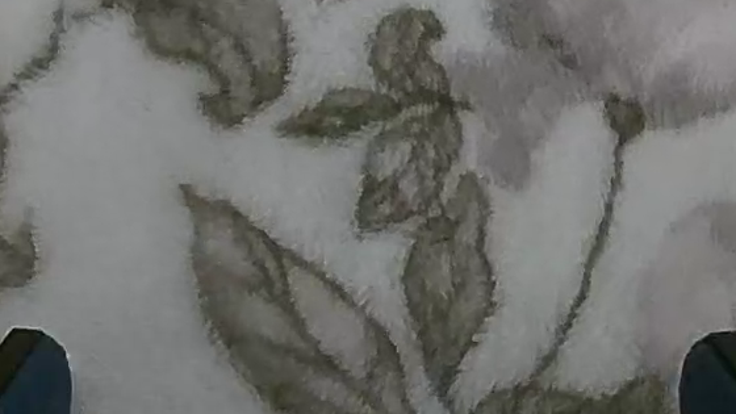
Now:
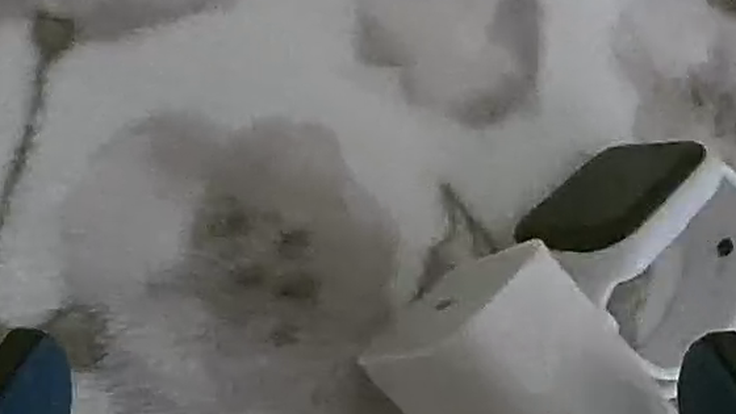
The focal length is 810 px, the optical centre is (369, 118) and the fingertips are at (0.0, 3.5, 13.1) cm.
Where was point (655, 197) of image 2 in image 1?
out of view
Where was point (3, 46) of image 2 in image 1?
[580, 125]
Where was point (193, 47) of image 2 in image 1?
out of view
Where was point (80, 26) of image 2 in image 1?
[647, 111]
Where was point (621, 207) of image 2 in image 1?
out of view
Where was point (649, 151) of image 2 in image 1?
out of view
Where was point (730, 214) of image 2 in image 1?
out of view
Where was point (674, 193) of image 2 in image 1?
out of view
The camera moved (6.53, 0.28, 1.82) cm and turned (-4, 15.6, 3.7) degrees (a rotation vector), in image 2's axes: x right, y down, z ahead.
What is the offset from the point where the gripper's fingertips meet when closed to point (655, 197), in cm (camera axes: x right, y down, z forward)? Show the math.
Same point in image 1: out of view, so can't triangulate
Depth ≈ 14.0 cm
Right of the camera ≈ 5.2 cm
Down from the camera ≈ 1.4 cm
From the fingertips = (right, down, depth) − fingertips = (5.2, 1.4, 14.0) − (0.0, 3.5, 13.1) = (5.2, -2.1, 0.9) cm
Between the fingers? no
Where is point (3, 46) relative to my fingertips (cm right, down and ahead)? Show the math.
Same point in image 1: (580, 125)
Lens distortion: too large to triangulate
Depth ≈ 13.7 cm
Right of the camera ≈ -6.7 cm
Down from the camera ≈ -1.3 cm
From the fingertips = (right, down, depth) − fingertips = (-6.7, -1.3, 13.7) − (0.0, 3.5, 13.1) = (-6.7, -4.8, 0.6) cm
Between the fingers? no
